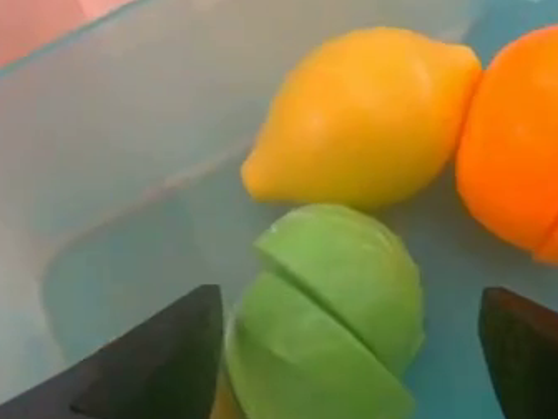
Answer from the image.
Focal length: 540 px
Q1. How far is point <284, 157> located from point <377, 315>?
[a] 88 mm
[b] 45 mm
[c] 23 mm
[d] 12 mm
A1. b

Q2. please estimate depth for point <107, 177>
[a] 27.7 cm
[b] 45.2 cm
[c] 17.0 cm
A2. c

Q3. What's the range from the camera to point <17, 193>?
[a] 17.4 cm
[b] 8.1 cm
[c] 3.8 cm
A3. a

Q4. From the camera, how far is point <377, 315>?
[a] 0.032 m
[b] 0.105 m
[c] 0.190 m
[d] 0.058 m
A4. b

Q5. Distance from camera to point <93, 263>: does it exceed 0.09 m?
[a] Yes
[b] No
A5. a

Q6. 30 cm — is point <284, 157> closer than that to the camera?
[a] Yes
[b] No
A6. a

